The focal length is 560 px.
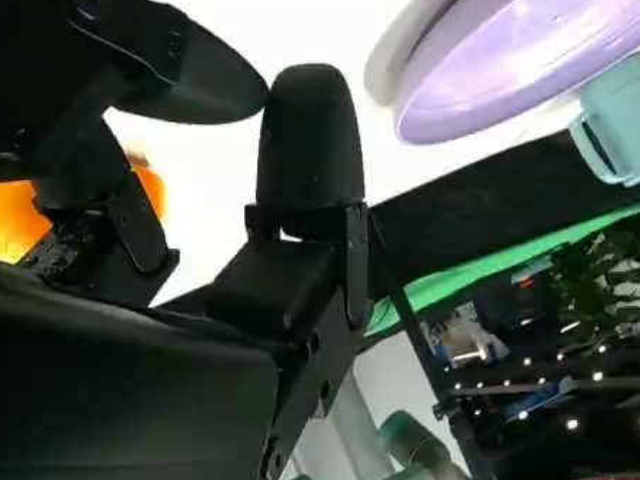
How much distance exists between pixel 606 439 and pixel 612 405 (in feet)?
0.868

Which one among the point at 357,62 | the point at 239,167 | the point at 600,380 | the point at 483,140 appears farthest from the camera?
the point at 600,380

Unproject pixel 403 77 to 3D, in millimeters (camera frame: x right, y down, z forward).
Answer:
(41, -80, 276)

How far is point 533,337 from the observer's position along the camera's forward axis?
4184 mm

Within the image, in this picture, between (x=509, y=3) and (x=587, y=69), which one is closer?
(x=509, y=3)

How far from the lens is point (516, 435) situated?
15.443 feet

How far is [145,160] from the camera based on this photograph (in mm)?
265

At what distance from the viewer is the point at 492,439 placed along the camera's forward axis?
481.3cm

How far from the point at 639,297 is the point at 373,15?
4.388 metres

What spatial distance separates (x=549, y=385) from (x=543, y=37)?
16.020ft

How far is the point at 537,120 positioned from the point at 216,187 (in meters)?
0.362

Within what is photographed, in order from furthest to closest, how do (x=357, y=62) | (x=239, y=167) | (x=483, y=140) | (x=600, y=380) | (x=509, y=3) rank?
1. (x=600, y=380)
2. (x=483, y=140)
3. (x=239, y=167)
4. (x=357, y=62)
5. (x=509, y=3)

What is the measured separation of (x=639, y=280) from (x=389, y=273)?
3.716 metres

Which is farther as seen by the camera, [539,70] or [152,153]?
[539,70]

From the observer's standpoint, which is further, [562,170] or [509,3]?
[562,170]

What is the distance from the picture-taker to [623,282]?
398.6 cm

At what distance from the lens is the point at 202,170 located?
304mm

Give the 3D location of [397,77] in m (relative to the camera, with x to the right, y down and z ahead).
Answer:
(0.041, -0.087, 0.299)

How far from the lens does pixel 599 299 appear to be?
13.061 feet

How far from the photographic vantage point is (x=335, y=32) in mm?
234

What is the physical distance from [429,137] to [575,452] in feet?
16.168

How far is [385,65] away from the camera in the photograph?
278mm

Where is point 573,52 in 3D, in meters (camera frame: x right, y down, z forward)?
(0.160, -0.119, 0.358)
